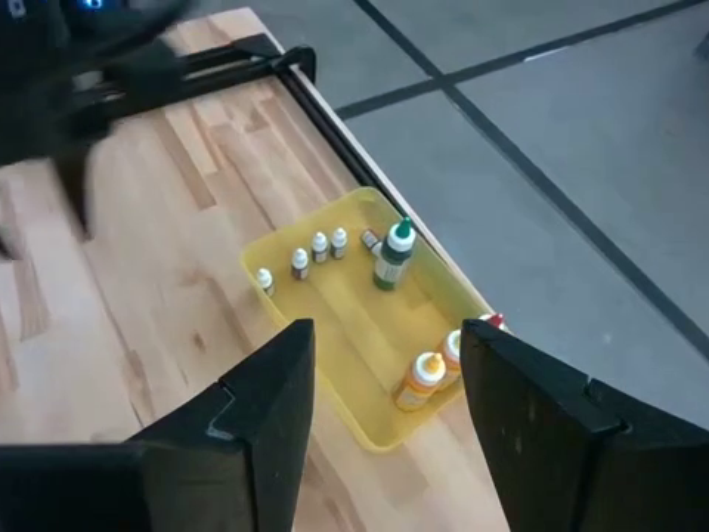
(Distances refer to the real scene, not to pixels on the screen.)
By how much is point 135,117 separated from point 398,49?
74.25 inches

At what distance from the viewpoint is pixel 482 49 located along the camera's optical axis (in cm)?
237.3

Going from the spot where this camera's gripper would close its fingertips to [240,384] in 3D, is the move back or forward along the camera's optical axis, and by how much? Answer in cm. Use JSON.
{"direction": "back", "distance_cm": 3.5}

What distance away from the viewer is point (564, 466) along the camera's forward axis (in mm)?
71

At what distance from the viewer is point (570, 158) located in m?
2.03

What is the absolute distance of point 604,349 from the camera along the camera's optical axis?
155.4cm

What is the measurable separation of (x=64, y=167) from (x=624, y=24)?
10.490 feet

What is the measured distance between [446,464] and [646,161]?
81.60 inches

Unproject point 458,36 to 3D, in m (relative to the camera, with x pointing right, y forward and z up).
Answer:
(0.526, 2.413, 1.161)

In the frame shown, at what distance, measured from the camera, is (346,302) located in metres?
0.57

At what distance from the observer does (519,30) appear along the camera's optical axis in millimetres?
2505

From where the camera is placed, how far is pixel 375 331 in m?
0.55

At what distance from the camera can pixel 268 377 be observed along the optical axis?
7.7cm

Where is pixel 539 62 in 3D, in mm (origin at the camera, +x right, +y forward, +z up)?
(918, 2364, 1005)

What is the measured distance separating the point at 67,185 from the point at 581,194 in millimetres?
1992

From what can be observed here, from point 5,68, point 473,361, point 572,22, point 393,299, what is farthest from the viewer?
point 572,22

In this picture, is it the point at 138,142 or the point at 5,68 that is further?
the point at 138,142

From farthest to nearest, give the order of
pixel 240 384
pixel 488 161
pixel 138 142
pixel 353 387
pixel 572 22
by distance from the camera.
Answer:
pixel 572 22, pixel 488 161, pixel 138 142, pixel 353 387, pixel 240 384

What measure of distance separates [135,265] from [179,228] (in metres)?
0.07

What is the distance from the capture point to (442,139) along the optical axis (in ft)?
6.56

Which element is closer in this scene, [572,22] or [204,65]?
[204,65]

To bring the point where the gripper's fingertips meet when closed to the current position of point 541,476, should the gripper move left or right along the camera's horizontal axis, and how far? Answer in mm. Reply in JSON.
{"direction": "right", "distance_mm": 21}

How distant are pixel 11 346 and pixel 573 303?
1587 mm

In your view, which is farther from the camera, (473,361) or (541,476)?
(473,361)

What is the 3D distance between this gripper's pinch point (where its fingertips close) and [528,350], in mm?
30

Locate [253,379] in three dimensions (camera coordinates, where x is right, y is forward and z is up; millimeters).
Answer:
(-16, 76, -18)

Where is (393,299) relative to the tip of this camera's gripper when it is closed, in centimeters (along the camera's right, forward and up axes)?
(3.7, 46.8, -2.2)
